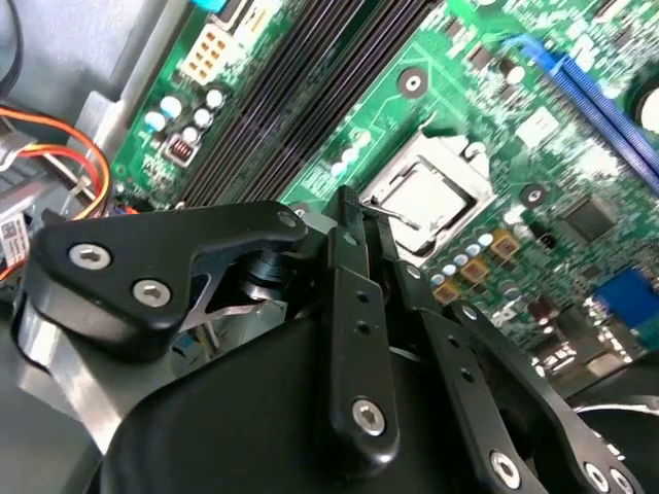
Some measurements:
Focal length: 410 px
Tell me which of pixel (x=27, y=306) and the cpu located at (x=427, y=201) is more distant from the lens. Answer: cpu located at (x=427, y=201)
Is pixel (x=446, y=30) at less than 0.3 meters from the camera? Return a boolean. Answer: true
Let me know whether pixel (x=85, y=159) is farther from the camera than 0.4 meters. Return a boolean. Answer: false
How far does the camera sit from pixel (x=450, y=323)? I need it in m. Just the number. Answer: 0.103
